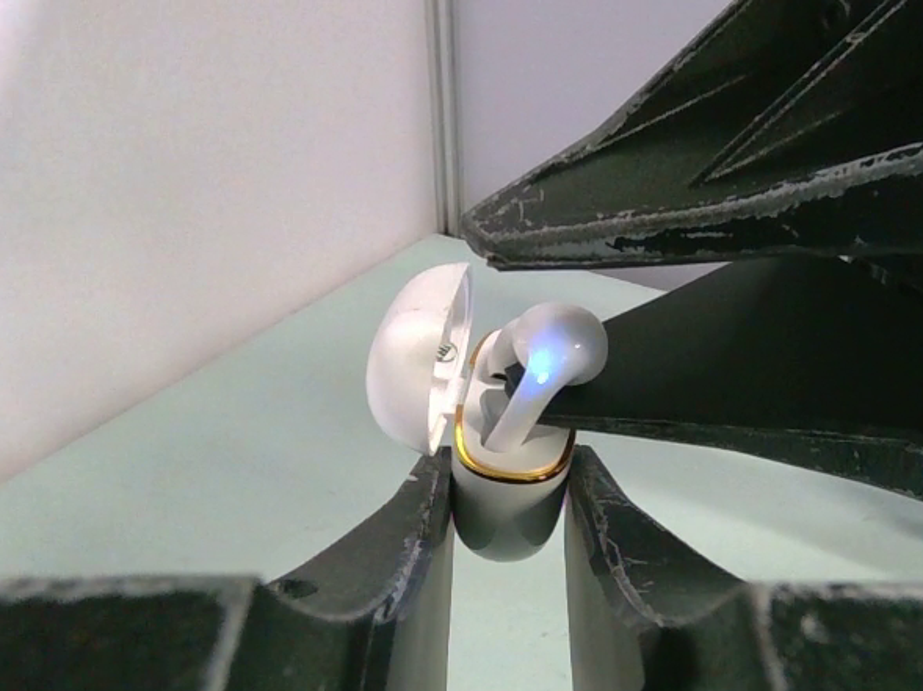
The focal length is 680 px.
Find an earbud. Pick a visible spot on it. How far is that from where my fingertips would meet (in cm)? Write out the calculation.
Where the fingertips would meet: pixel (517, 463), depth ~ 14.9 cm
Earbud: pixel (555, 340), depth ~ 11.5 cm
Ahead = object depth - fingertip depth = 11.5 - 14.9 = -3.4 cm
Right of the fingertips ~ 0.7 cm
Down from the fingertips ~ -2.5 cm
Distance = sqrt(ahead**2 + right**2 + down**2) = sqrt((-3.4)**2 + 0.7**2 + (-2.5)**2) = 4.3 cm
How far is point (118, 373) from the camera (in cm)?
61.3
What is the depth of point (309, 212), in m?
0.772
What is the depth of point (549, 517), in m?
0.128
